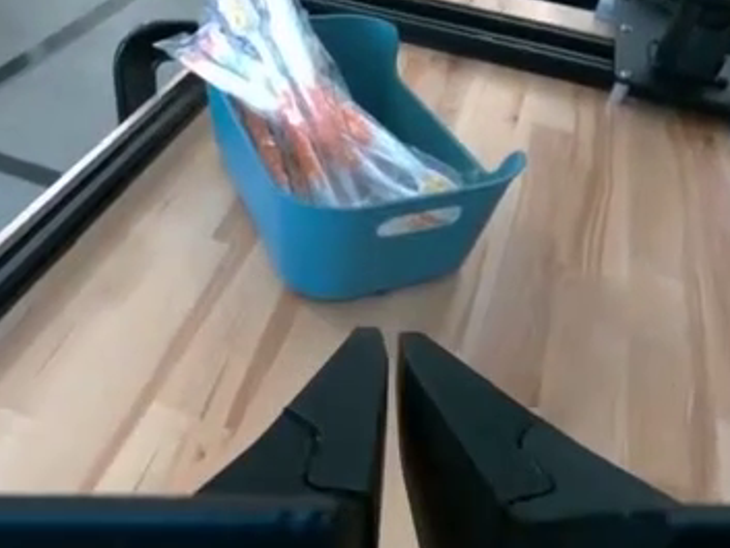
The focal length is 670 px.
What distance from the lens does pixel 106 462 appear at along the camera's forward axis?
0.967 feet

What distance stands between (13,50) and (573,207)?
7.951ft

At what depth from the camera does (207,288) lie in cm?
37.9

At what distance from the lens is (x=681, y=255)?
0.456 meters

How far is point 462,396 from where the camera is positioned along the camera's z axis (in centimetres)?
8.1

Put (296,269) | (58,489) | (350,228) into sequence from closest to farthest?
(58,489), (350,228), (296,269)

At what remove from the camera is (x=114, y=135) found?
1.523 feet

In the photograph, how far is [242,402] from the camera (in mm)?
328

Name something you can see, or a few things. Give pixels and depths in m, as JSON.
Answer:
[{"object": "grey bin", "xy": [369, 230], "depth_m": 0.338}, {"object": "toothbrushes", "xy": [288, 75], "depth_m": 0.373}]

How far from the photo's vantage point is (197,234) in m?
0.409

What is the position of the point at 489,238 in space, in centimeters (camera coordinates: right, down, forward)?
(8.0, -2.3, 44.2)

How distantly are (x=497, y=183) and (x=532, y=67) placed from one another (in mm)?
324

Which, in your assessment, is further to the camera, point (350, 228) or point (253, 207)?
point (253, 207)

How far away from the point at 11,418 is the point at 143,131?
223 mm

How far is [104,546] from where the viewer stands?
34 millimetres

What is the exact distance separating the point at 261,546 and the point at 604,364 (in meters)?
0.370

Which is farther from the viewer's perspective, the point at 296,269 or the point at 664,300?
the point at 664,300

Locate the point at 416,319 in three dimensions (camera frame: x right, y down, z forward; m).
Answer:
(0.029, 0.025, 0.382)
